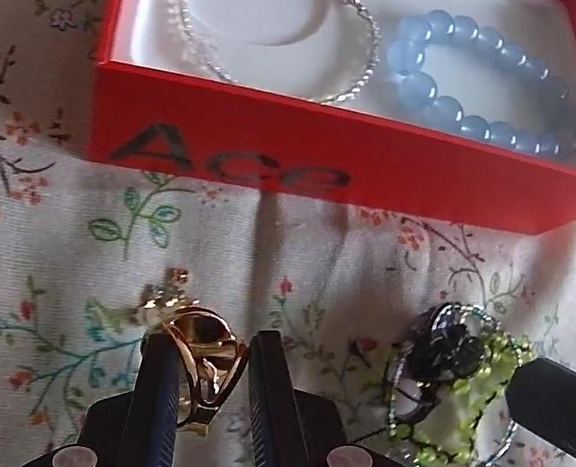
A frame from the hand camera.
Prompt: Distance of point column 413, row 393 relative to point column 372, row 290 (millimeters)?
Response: 38 mm

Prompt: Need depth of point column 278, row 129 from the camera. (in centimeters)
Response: 14.3 cm

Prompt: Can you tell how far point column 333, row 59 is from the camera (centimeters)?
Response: 16.6 cm

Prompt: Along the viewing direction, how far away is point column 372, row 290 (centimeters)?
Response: 18.9 cm

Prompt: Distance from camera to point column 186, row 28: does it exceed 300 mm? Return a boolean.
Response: False

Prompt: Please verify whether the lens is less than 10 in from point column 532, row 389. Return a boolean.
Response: True

